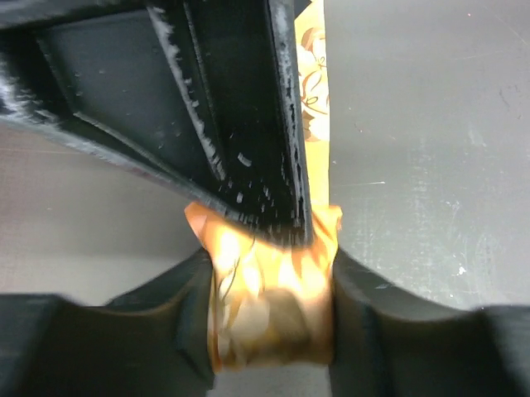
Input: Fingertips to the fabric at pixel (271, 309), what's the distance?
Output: 51 millimetres
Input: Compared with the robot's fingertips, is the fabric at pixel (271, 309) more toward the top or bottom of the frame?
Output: bottom
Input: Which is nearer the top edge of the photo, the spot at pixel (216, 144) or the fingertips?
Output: the spot at pixel (216, 144)
